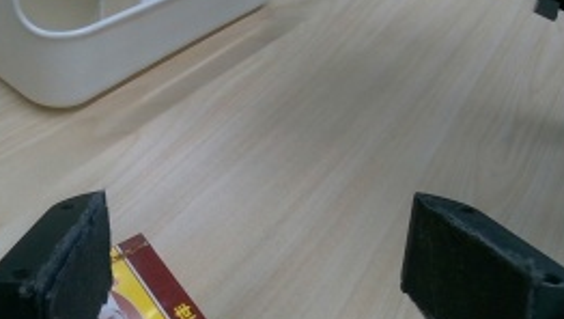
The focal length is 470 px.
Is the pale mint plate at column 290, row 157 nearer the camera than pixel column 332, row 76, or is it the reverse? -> can't see any pale mint plate
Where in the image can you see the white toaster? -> not in frame
Tell me how far into the scene pixel column 192, row 121 sits, measured from the camera. I need it in centimeters. A rough figure will do. -> 25 centimetres
